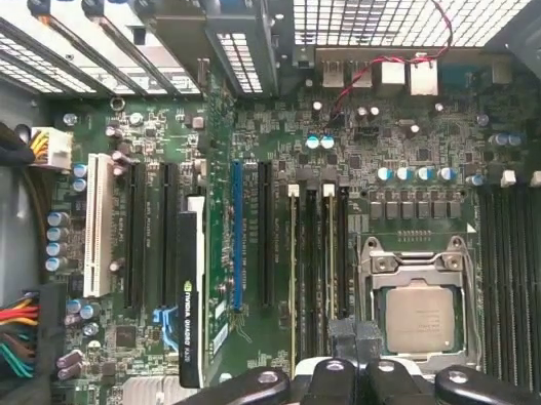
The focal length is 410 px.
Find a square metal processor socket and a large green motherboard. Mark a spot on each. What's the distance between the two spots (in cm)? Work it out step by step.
Square metal processor socket: pixel (418, 310), depth ≈ 25.4 cm
Large green motherboard: pixel (393, 164), depth ≈ 26.8 cm
Gap across the image ≈ 9.3 cm
Depth gap = 26.8 − 25.4 = 1.4 cm
Total distance = √(gap across the image² + depth gap²) = √(9.3² + 1.4²) = 9.4 cm
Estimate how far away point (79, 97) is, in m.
0.257
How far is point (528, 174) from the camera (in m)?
0.258
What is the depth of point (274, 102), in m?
0.268
